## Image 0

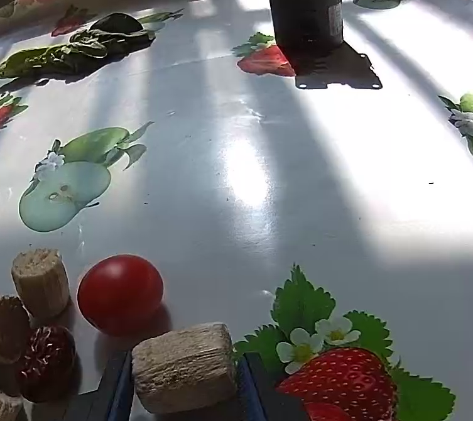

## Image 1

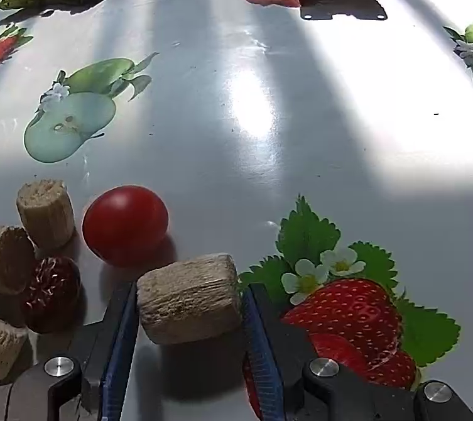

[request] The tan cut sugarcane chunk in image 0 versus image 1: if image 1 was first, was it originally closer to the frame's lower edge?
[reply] no
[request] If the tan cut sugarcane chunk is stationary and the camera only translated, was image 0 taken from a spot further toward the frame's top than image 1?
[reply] yes
